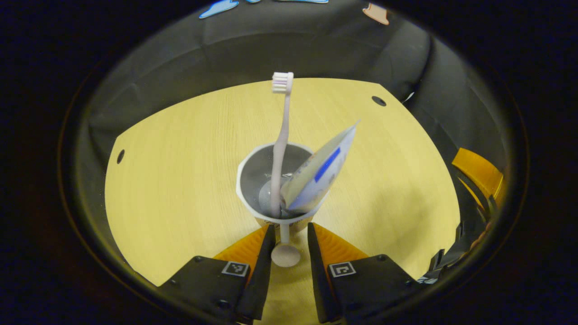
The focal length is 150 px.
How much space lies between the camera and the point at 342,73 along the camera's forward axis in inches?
15.77

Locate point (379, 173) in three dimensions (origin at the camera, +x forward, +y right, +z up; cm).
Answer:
(24.6, 17.9, -2.0)

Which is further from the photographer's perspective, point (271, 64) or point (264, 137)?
point (271, 64)

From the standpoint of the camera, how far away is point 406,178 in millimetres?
246

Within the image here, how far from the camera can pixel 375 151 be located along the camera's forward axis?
10.62 inches

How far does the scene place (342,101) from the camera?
0.339 metres

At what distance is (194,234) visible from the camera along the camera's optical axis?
0.566 ft

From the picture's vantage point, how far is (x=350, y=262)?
0.062 metres

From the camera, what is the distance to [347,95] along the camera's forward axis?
359mm

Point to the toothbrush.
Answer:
(281, 140)

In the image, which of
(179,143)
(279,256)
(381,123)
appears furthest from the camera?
(381,123)

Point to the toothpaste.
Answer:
(316, 174)

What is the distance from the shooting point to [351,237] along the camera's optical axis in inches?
7.46

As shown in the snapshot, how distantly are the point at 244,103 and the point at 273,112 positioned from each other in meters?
0.088

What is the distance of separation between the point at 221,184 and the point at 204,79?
437 millimetres

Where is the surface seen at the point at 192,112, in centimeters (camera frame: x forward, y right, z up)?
(30.1, -26.3, 16.1)

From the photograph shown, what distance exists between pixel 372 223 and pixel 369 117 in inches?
11.55

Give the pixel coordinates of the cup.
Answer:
[256,174]

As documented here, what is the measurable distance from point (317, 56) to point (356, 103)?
0.226m

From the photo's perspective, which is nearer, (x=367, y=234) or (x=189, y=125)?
(x=367, y=234)
